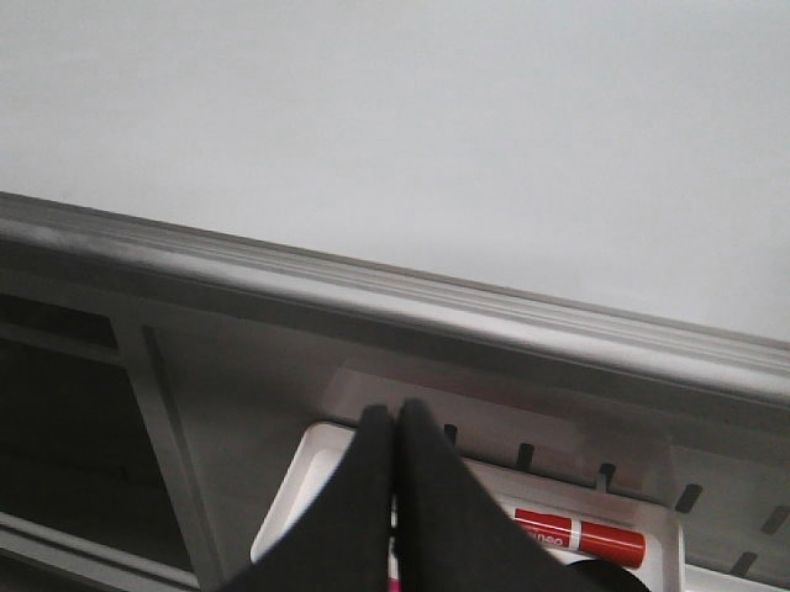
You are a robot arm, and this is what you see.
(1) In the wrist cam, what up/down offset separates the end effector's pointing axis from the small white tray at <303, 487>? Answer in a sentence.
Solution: The up/down move of the end effector in its own frame that lines it up with the small white tray at <303, 487> is 14.9 centimeters down.
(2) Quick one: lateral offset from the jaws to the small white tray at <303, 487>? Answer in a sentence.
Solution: With respect to the gripper tips, the lateral displacement of the small white tray at <303, 487> is 5.1 centimeters left.
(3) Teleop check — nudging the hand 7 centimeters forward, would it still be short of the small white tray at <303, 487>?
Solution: Yes
